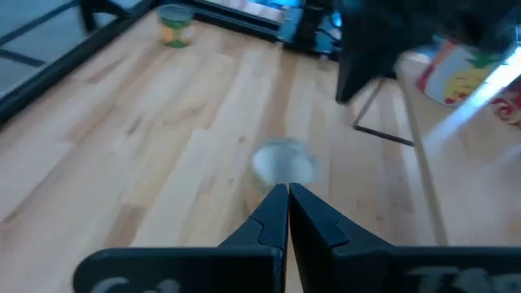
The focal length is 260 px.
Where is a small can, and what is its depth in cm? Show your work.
Location: (174, 15)
Edges: (160, 26), (191, 26)
Size in the image = 191 - 160 = 31 px
Physical size ≈ 5.8 cm
Distance from the camera = focal length · physical size / size in the image = 260 · 5.8 / 31 = 48.6 cm
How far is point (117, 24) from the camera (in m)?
0.524
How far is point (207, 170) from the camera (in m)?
0.368
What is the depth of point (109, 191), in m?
0.320
